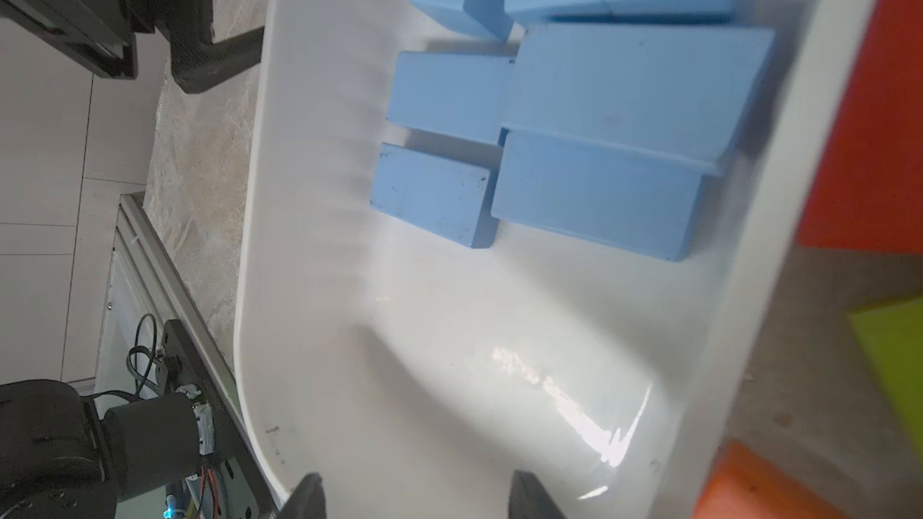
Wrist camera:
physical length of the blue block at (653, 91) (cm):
6
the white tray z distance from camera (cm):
19
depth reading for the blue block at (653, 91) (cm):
11
